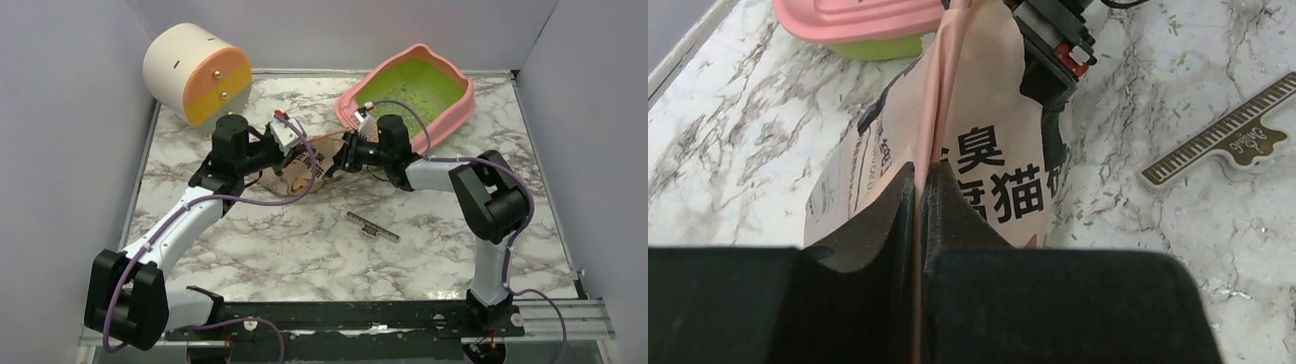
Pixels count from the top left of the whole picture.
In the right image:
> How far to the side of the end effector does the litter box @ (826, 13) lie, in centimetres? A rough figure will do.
left 9 centimetres
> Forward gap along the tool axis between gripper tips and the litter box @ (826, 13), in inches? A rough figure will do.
8 inches
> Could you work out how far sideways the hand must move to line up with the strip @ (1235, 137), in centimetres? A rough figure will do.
right 22 centimetres
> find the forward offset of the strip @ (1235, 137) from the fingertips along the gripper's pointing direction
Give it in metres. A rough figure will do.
0.11 metres
